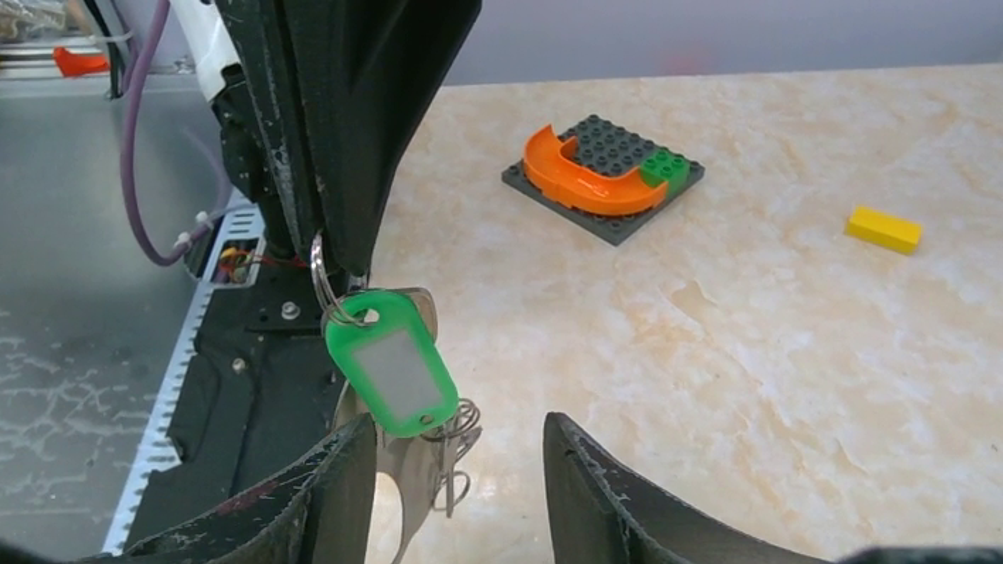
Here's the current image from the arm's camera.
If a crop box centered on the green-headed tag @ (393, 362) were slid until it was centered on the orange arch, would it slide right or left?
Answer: right
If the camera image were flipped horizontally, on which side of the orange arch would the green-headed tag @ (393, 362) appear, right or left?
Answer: right
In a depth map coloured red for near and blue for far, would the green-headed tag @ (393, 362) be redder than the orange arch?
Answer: yes
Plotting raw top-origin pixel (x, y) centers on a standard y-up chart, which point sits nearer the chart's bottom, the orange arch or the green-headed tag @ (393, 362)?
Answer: the orange arch
